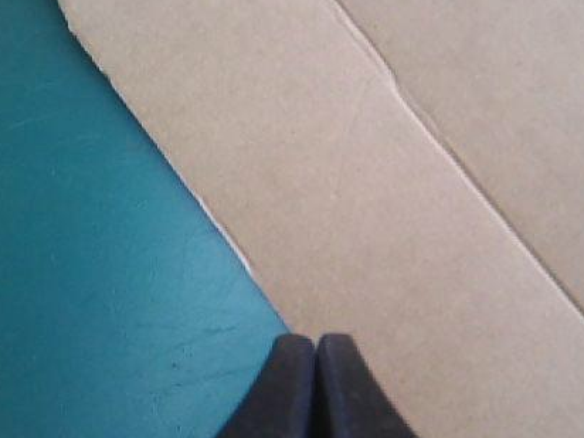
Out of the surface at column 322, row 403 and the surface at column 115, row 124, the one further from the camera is the surface at column 115, row 124.
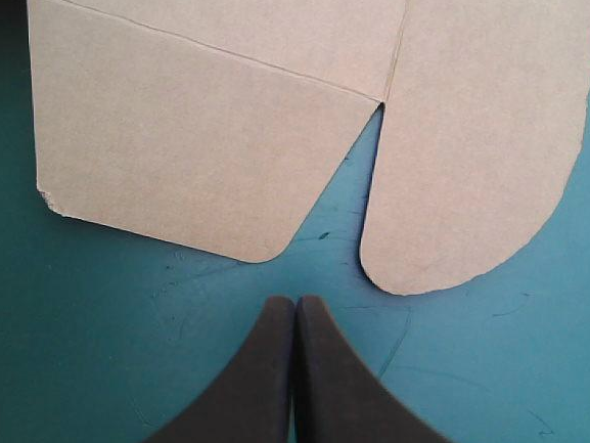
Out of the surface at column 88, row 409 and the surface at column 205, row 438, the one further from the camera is the surface at column 88, row 409.
